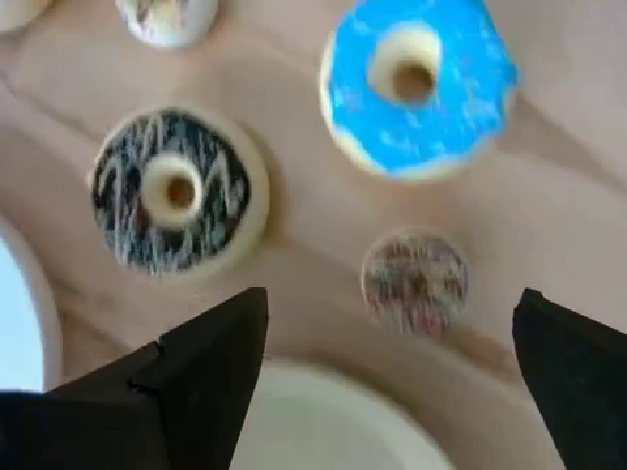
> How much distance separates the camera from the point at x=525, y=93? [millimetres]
Its depth is about 187 millimetres.
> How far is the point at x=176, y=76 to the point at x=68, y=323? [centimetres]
Looks like 14.8 centimetres.
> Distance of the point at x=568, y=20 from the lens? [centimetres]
Around 18.1 centimetres.
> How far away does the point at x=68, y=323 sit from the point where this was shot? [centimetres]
The point at x=68, y=323 sits about 24.9 centimetres away.
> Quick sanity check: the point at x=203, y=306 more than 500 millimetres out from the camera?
Nope
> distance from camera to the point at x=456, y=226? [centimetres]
I'd say 20.0 centimetres.
